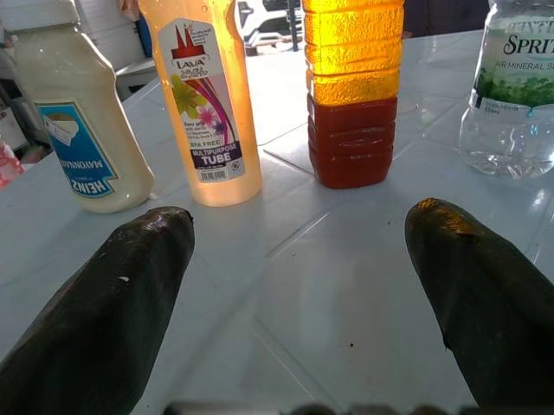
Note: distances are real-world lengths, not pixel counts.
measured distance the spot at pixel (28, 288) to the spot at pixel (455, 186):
27.0 cm.
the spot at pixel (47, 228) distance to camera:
25.1 cm.
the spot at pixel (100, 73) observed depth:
21.9 cm.
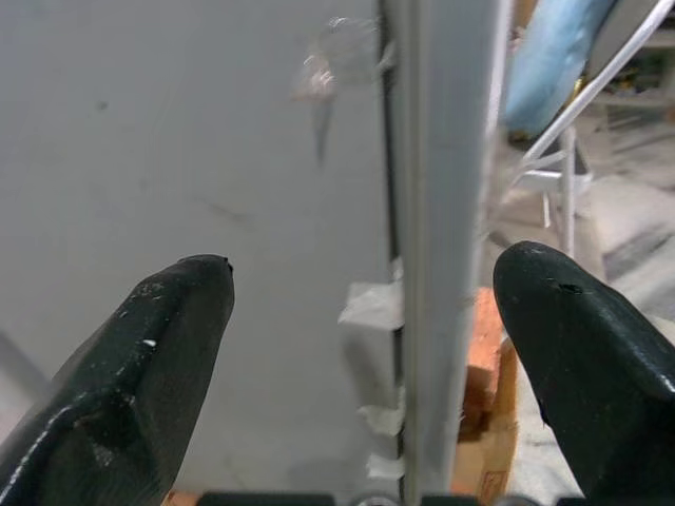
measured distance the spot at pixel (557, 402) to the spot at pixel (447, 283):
15.2 cm.
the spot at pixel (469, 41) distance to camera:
15.3 cm.
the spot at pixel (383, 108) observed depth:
17.6 cm.
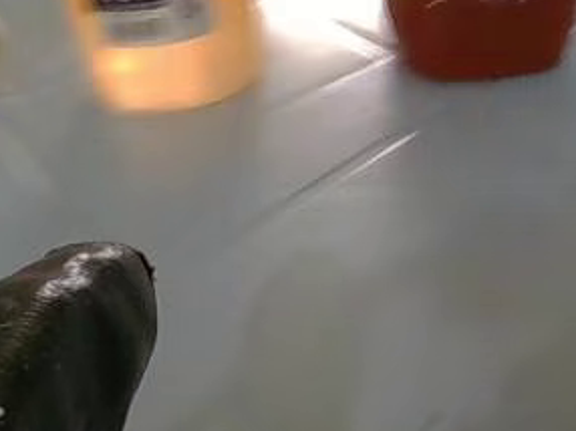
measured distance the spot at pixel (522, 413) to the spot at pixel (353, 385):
3.0 cm.
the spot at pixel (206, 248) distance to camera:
18.6 cm.
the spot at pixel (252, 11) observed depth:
24.5 cm.
